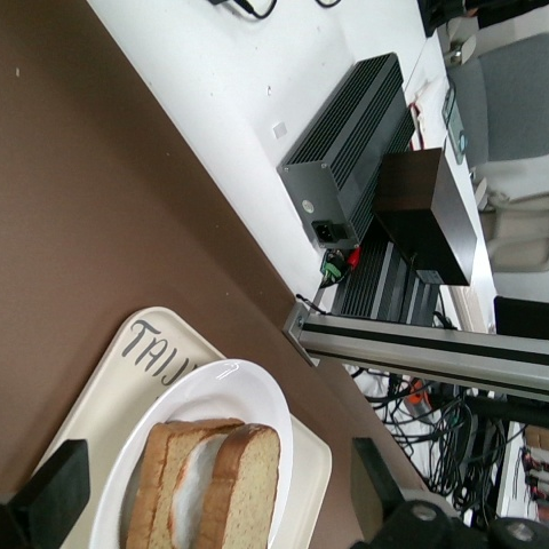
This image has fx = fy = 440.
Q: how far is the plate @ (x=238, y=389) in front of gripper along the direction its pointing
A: That'd be 218 millimetres.
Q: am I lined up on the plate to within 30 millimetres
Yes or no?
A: No
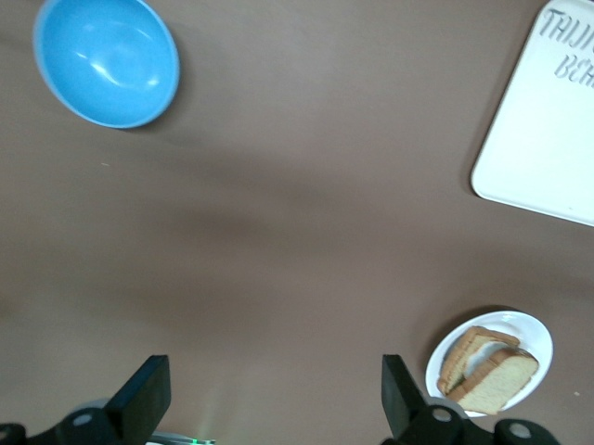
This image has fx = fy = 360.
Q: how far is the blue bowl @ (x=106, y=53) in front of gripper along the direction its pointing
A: That'd be 248 millimetres.
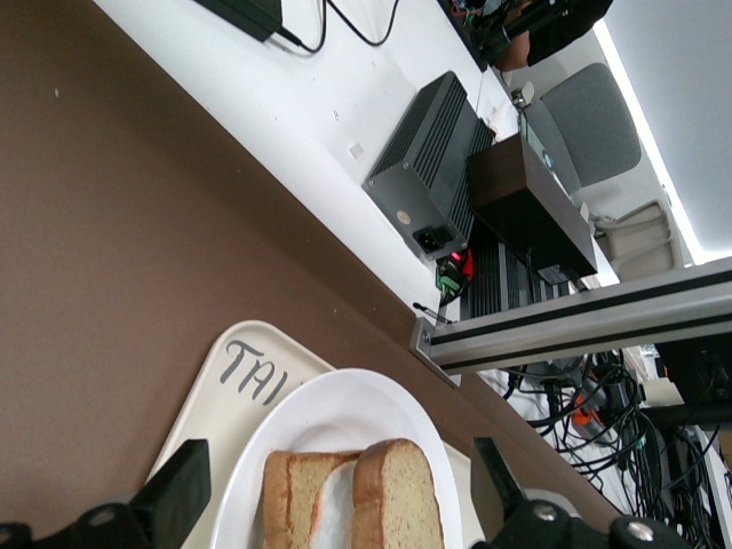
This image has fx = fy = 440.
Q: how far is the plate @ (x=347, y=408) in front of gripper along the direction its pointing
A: That'd be 155 millimetres.
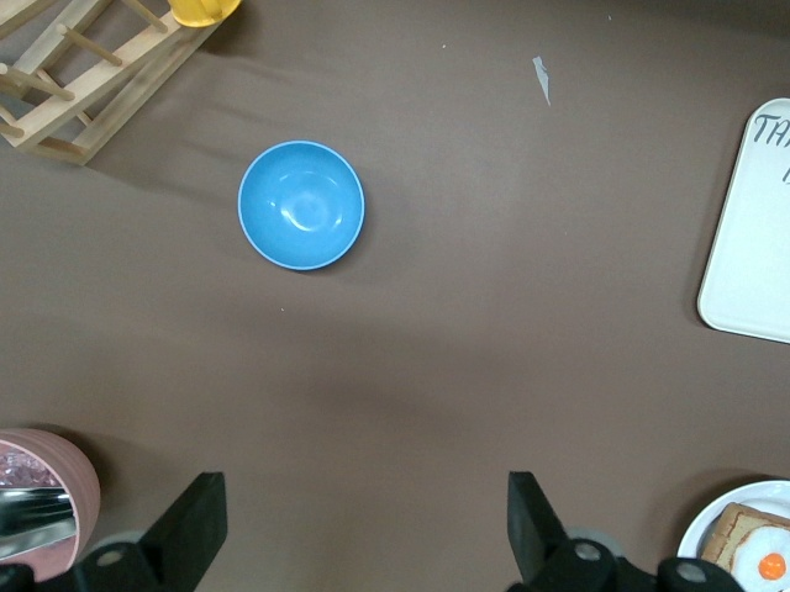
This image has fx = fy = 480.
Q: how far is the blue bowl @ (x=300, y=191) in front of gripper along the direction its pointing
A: That'd be 385 millimetres.
